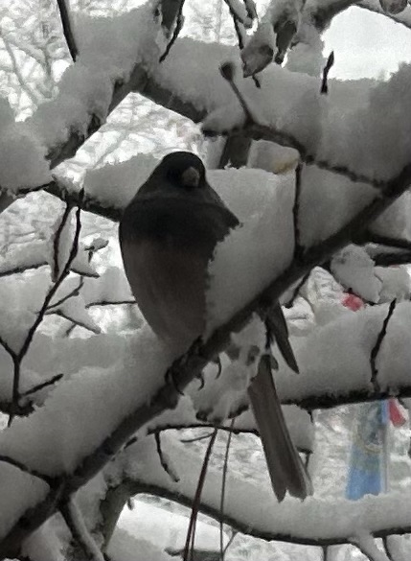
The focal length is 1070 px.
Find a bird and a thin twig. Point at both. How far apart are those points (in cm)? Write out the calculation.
Bird: at (182, 284), depth ≈ 46.9 cm
Thin twig: at (44, 308), depth ≈ 40.5 cm
Gap across the image ≈ 5.2 cm
Depth gap = 46.9 - 40.5 = 6.4 cm
Total distance = √(gap across the image² + depth gap²) = √(5.2² + 6.4²) = 8.2 cm
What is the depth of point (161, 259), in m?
0.47
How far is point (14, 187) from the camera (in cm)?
40.5
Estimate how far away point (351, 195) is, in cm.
32.6
